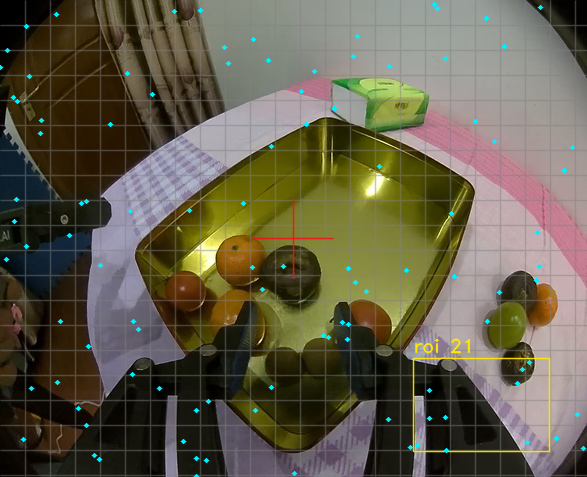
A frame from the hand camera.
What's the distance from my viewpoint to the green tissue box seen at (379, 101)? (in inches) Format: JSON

{"answer_in": 9.4}

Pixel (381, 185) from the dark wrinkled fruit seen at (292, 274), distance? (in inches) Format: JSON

{"answer_in": 5.6}

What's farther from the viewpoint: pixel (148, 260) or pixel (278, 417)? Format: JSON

{"answer": "pixel (148, 260)"}

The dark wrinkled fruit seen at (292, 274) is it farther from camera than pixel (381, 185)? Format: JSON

{"answer": false}

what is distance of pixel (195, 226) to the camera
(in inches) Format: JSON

{"answer_in": 7.1}

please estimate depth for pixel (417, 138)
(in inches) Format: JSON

{"answer_in": 10.8}

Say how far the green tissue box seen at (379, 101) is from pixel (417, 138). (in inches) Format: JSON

{"answer_in": 3.4}

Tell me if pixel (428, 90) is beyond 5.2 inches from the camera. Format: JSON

{"answer": true}

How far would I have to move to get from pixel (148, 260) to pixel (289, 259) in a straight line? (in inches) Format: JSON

{"answer_in": 4.4}

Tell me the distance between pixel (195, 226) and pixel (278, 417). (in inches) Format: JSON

{"answer_in": 6.3}

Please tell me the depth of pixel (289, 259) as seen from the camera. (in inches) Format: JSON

{"answer_in": 5.9}

